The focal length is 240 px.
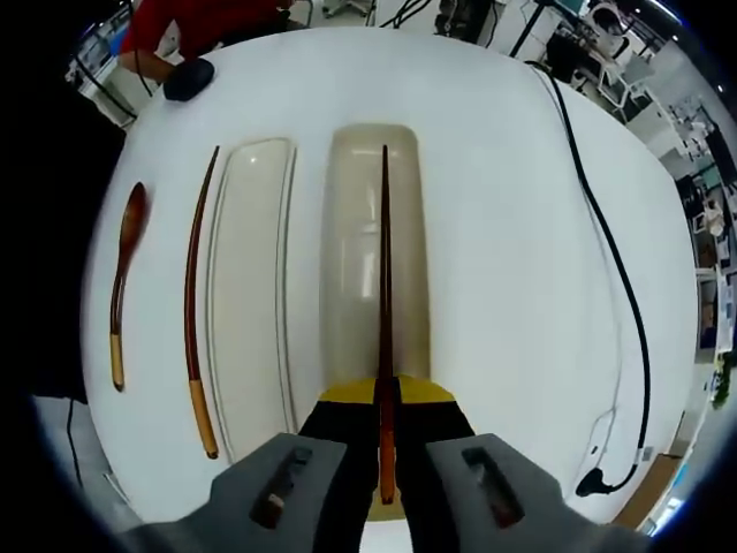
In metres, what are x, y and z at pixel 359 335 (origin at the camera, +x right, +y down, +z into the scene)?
(-0.011, 0.035, 0.124)

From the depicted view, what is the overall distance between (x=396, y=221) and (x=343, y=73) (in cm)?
16.3

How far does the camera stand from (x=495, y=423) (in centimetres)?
12.2

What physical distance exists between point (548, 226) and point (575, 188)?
6.9cm

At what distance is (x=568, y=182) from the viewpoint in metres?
0.165

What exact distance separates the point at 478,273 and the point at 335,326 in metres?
0.089

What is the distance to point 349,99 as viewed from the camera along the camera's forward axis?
162 millimetres

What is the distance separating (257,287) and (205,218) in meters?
0.068

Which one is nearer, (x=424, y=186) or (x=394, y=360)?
(x=394, y=360)

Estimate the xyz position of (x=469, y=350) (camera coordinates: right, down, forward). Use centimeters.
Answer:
(5.2, 4.8, 13.1)

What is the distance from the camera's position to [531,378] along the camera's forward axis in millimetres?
130

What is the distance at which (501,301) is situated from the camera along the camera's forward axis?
0.454 feet

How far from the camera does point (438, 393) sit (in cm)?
8.9

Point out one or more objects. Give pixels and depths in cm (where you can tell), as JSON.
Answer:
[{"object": "table", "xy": [518, 230], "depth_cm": 14.9}, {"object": "black cable", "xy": [615, 255]}, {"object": "dark wooden chopstick", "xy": [385, 241], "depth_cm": 13.5}, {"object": "beige case tray", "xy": [351, 265], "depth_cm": 13.0}, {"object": "wooden spoon", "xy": [121, 277]}]

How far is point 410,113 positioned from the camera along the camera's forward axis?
16.2 cm

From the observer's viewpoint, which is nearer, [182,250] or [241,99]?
[182,250]

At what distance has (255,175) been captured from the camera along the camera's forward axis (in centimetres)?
14.3
